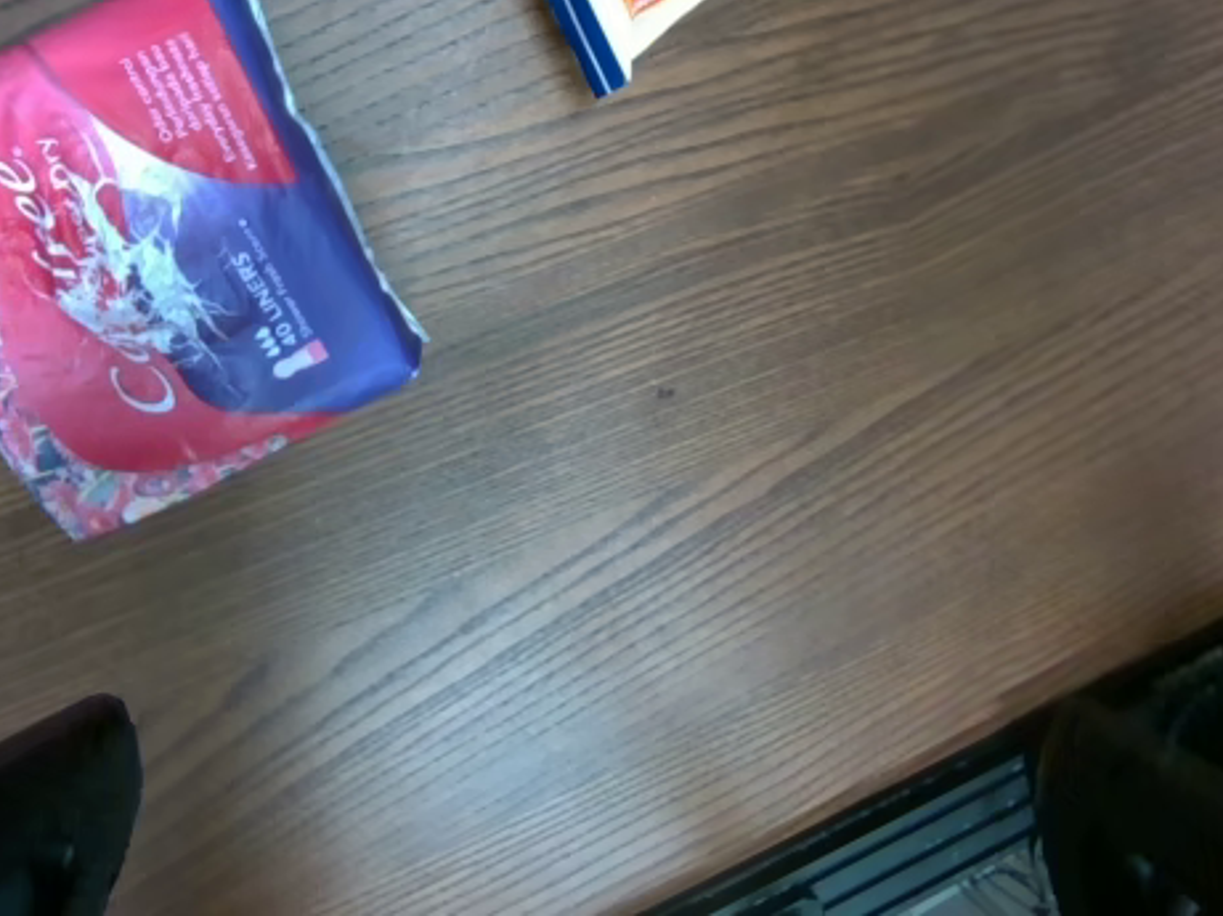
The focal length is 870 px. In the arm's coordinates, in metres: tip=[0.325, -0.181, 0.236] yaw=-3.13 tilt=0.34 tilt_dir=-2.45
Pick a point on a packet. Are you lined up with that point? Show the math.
Packet: at (88, 208)
Spot straight below the gripper: (398, 377)
Gap right in the image ≈ -0.084 m
Gap up in the image ≈ 0.059 m
Image right, in the arm's axes = (cos(yaw), sin(yaw)) = (cos(-3.13), sin(-3.13)) = (-1.000, -0.012)
Image up, in the arm's axes = (-sin(yaw), cos(yaw)) = (0.012, -1.000)
Move = gap right * image right + gap up * image up = -0.084 * (-1.000, -0.012) + 0.059 * (0.012, -1.000) = (0.085, -0.058) m
Goal = tip + move = (0.325, -0.181) + (0.085, -0.058) = (0.410, -0.239) m
Distance to move = sqrt(0.085^2 + (-0.058)^2) = 0.103 m
Lined up (within 0.02 m)? 0.103 >= 0.02, so no
